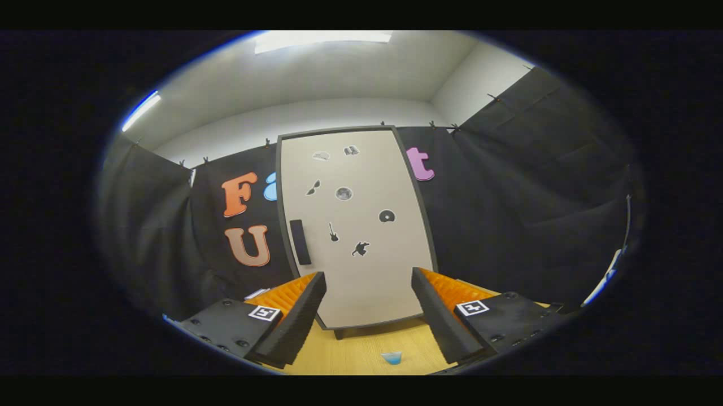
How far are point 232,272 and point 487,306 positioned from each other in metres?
1.37

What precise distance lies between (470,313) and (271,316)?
0.323 feet

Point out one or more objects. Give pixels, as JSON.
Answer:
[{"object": "wooden table", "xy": [351, 352]}, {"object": "tall cabinet", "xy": [361, 225]}, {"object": "small blue cup", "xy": [391, 356]}, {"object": "dark vertical handle", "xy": [300, 242]}]

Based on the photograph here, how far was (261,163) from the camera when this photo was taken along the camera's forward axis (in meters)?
1.24

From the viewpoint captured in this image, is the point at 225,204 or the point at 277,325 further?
the point at 225,204

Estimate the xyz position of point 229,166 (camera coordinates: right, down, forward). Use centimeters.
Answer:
(-117.1, -43.1, 122.3)

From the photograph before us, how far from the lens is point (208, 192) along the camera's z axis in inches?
44.44

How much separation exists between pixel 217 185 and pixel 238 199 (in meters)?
0.32

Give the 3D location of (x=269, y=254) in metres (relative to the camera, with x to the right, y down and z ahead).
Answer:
(-0.606, 0.320, 1.026)

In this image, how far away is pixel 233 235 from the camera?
1031mm

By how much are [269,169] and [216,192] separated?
527 millimetres

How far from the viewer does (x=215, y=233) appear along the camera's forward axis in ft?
3.35

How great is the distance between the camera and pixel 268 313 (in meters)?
0.07

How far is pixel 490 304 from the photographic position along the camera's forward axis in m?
0.07

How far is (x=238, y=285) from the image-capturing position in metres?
0.92

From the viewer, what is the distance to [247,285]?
932mm
